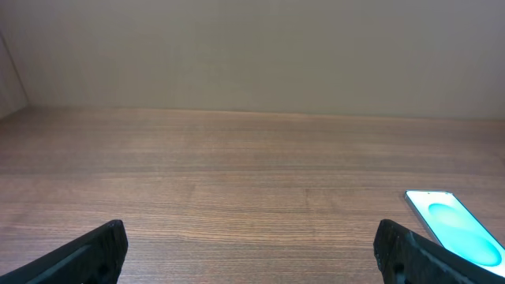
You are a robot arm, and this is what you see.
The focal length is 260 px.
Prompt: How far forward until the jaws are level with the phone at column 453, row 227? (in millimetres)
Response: roughly 168 millimetres

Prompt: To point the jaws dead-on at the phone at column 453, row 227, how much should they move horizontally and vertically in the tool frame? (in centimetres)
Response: 25.1 centimetres to the right, then 16.3 centimetres down

